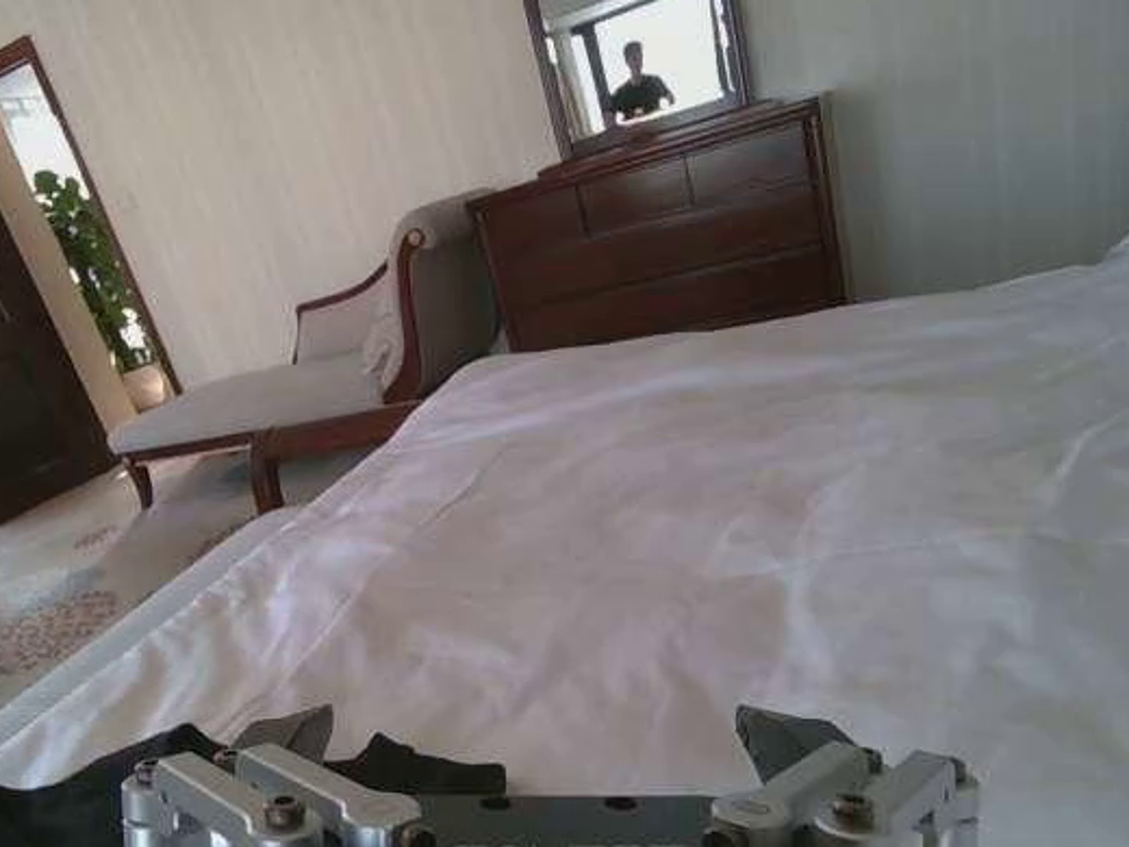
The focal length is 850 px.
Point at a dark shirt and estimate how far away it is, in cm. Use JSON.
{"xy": [632, 98], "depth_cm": 299.4}
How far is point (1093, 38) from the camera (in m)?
2.483
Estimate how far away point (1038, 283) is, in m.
1.125
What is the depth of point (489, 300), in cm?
340.5
